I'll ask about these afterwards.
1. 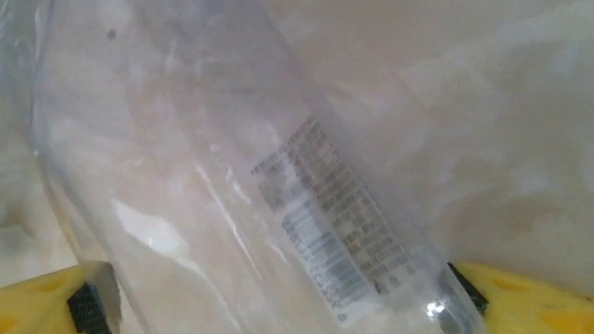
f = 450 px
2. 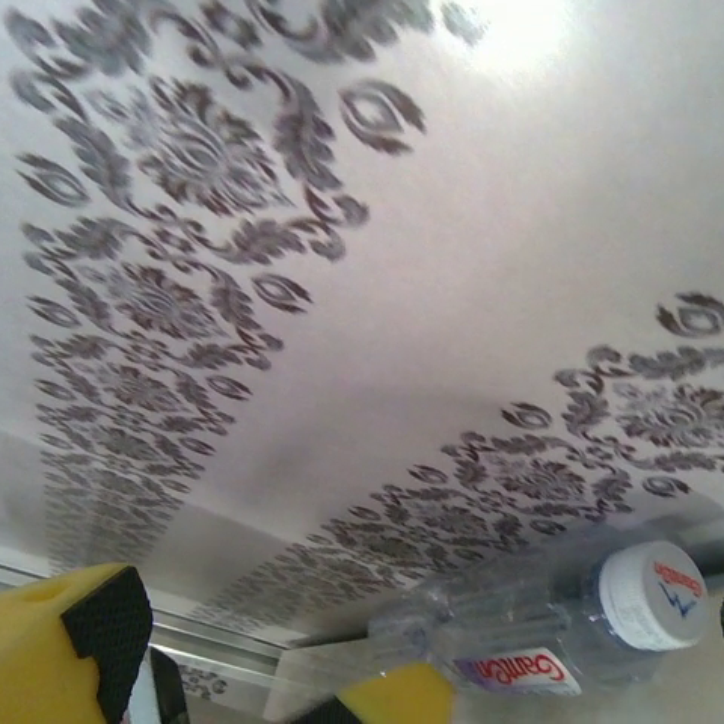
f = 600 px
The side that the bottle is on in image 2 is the right.
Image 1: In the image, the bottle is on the left.
